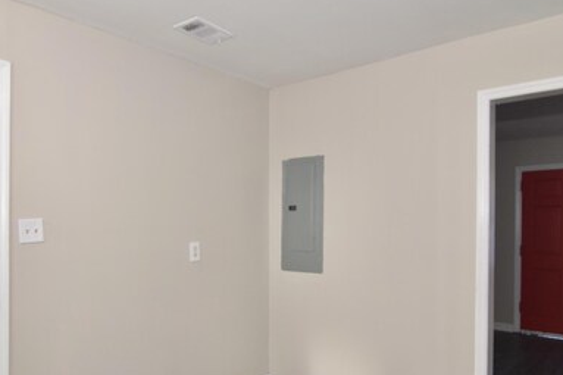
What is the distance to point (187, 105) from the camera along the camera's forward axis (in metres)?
3.38

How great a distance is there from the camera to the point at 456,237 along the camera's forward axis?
3.11 m

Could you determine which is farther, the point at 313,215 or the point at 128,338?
the point at 313,215

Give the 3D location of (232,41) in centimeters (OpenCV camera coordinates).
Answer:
(-33, -94, 310)

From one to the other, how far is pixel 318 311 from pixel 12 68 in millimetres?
2717

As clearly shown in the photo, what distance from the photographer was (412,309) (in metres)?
3.24

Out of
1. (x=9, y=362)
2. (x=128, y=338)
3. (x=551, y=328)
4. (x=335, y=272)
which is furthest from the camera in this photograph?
(x=551, y=328)

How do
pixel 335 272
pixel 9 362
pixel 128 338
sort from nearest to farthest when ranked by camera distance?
pixel 9 362 < pixel 128 338 < pixel 335 272

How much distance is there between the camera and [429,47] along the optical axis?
3298 mm

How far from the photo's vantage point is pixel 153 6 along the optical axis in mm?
2580

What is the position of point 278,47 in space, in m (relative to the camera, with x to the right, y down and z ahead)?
(-0.04, -0.93, 3.22)

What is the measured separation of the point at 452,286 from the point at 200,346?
1826 millimetres

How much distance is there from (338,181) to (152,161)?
1.46 meters

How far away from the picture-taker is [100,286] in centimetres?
272

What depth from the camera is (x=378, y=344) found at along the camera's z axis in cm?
335

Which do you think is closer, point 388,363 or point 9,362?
point 9,362

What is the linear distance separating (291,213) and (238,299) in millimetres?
847

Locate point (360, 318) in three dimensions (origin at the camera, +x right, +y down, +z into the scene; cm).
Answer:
(59, 99, 346)

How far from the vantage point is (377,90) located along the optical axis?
354 cm

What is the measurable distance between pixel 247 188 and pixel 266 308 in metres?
1.06

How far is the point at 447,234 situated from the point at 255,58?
1803mm

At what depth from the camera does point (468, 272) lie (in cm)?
305

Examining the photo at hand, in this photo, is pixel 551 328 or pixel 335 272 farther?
pixel 551 328
